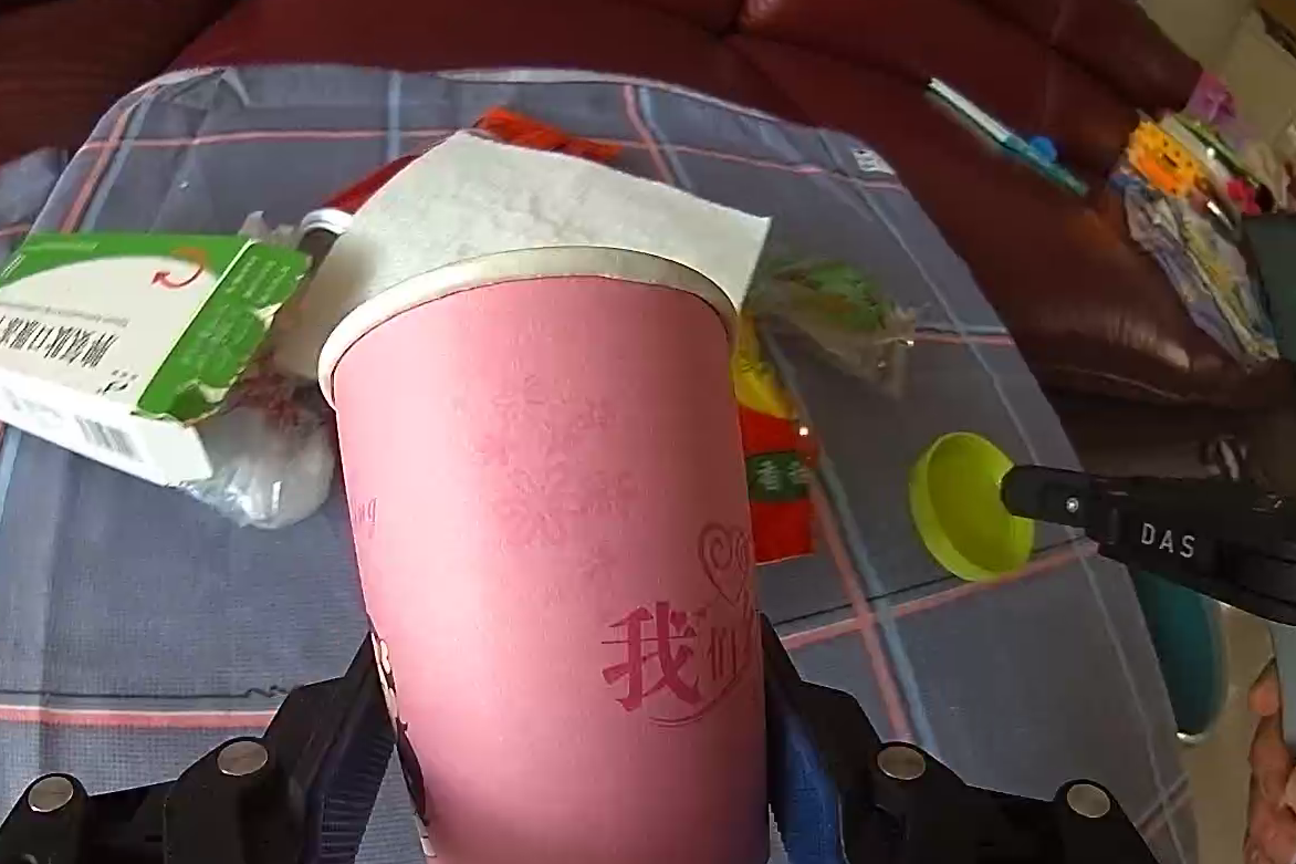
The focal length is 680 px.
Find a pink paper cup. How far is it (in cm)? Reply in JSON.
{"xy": [553, 562], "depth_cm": 8.1}
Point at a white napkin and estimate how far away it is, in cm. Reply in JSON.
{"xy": [553, 206], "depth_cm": 23.1}
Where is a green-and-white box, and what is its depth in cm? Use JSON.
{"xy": [113, 352], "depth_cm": 17.5}
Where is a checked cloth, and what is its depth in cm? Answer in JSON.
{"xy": [144, 582], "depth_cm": 19.6}
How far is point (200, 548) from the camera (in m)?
0.208
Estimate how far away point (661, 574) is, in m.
0.084
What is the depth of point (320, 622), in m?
0.206
